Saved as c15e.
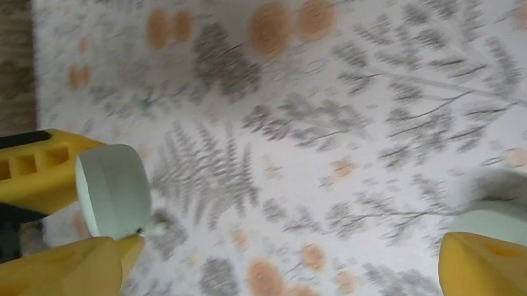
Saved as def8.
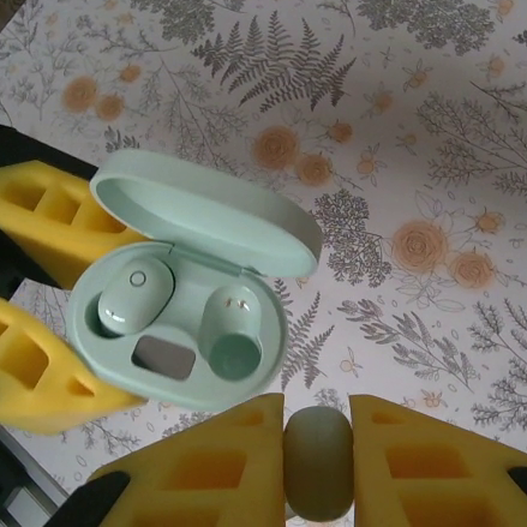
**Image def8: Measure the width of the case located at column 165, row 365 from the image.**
Approx. 0.053 metres

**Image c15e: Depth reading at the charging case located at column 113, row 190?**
Approx. 0.159 metres

